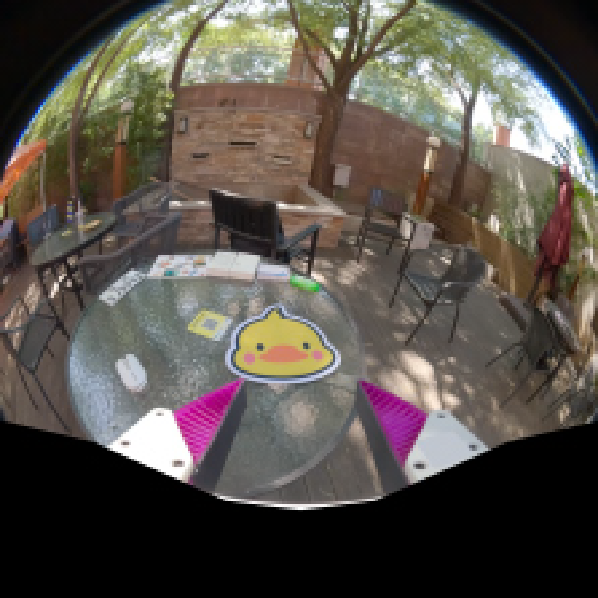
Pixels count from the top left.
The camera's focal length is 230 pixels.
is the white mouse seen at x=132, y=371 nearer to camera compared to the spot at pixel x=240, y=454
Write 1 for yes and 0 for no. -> 0
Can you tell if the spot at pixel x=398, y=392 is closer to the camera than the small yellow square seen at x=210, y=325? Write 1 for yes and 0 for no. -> 0
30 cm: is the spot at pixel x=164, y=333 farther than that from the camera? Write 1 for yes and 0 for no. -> 1
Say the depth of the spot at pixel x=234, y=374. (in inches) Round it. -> The depth is 17 in.
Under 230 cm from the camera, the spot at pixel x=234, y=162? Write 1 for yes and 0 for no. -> 0
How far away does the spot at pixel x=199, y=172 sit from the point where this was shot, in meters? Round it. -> Depth: 3.46 m.
